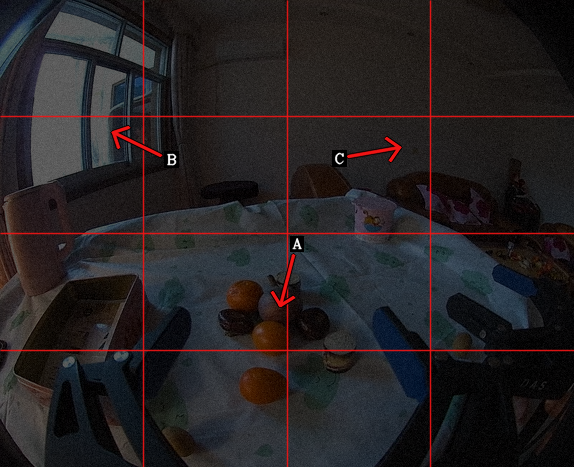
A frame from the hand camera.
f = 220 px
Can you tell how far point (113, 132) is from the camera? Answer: about 1.20 metres
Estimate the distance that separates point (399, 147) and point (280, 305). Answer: about 2.86 metres
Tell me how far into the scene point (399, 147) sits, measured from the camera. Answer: about 2.28 metres
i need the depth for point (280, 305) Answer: about 0.22 metres
